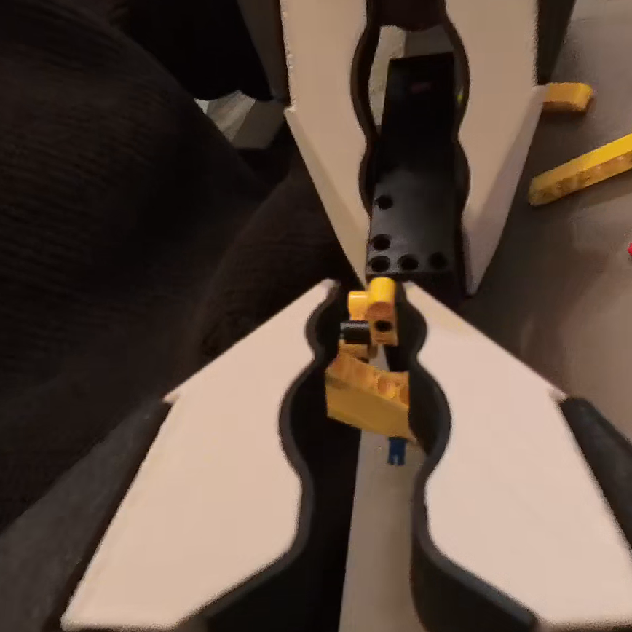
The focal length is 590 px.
Question: does the black beam at pixel (408, 191) sit further than 42 centimetres away from the lens
A: No B: Yes
Answer: A: No

Question: Figure out whether the yellow assembly at pixel (366, 384) or the spot at pixel (137, 396) is nearer the camera.
A: the yellow assembly at pixel (366, 384) B: the spot at pixel (137, 396)
Answer: A: the yellow assembly at pixel (366, 384)

Question: How far away does the spot at pixel (514, 523) sit from the point where this was shot?
A: 7.1 centimetres B: 12.0 centimetres
Answer: A: 7.1 centimetres

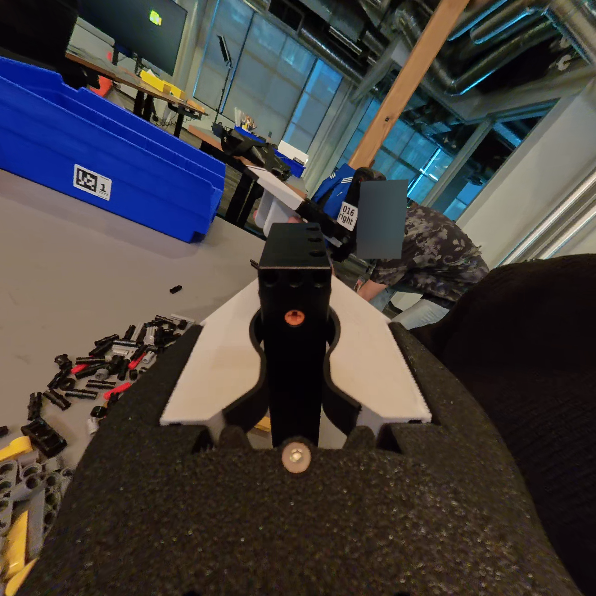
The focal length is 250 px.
Question: does the tall black block at pixel (295, 358) sit further than 20 centimetres away from the lens
A: No B: Yes
Answer: A: No

Question: Figure out whether the blue bin at pixel (135, 167) or the grey table at pixel (97, 274) is nearer the camera.
A: the grey table B: the blue bin
Answer: A: the grey table

Question: How far away does the spot at pixel (84, 566) sit from the point where this was shot?
A: 1.5 centimetres B: 2.4 centimetres C: 1.0 centimetres D: 3.9 centimetres
Answer: D: 3.9 centimetres

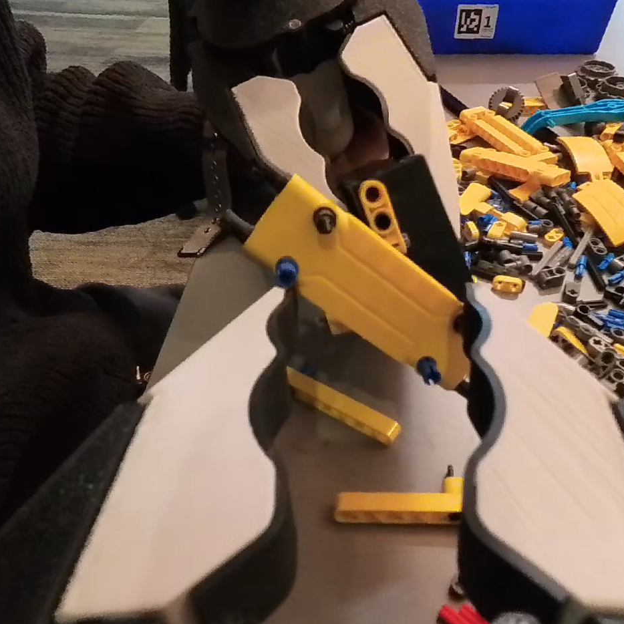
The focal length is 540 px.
Question: does the yellow panel at pixel (364, 284) sit further than 10 centimetres away from the lens
A: No B: Yes
Answer: B: Yes

Question: Figure out whether the black block at pixel (416, 207) or the spot at pixel (55, 148) is nearer the camera.
A: the black block at pixel (416, 207) B: the spot at pixel (55, 148)
Answer: A: the black block at pixel (416, 207)

Question: How far away does the spot at pixel (127, 182) sit from the point where this was shot?
A: 36.8 centimetres B: 19.0 centimetres C: 71.1 centimetres
Answer: A: 36.8 centimetres

